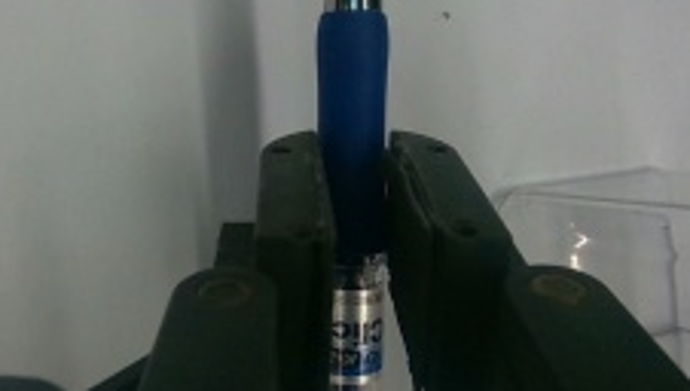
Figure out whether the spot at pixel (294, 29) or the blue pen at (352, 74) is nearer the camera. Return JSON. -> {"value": "blue pen at (352, 74)"}
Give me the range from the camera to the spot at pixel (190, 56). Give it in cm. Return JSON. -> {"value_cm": 12.3}
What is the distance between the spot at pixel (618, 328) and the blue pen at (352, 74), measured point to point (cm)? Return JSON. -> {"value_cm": 4.3}
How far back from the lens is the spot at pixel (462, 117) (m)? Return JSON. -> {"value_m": 0.151}
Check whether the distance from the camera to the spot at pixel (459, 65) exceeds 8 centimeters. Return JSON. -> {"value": true}
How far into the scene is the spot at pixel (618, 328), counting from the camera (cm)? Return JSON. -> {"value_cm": 6.5}
